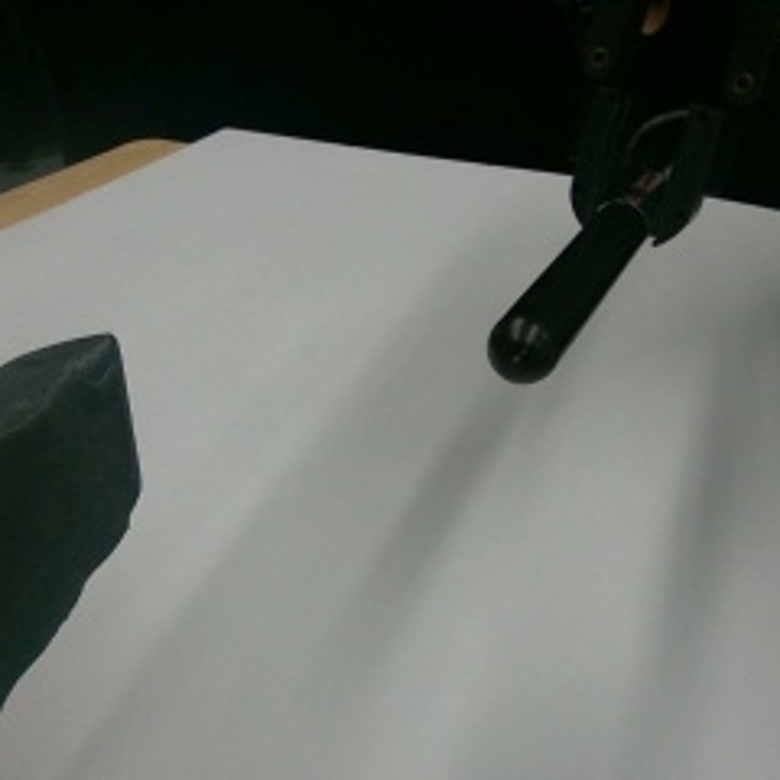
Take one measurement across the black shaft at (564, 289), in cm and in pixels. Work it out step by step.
True size ≈ 1.4 cm
Opposite edges: (544, 272), (589, 310)
Apparent size = √((589 - 544)² + (310 - 272)²) = 59 px
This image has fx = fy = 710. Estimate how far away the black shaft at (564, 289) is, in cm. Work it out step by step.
Depth = focal length × true size / apparent size = 710 × 1.4 / 59 = 16.8 cm
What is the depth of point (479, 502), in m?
0.260
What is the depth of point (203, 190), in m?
0.533
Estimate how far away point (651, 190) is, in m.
0.207
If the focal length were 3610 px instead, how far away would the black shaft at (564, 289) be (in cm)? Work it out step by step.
Depth = focal length × true size / apparent size = 3610 × 1.4 / 59 = 85.7 cm
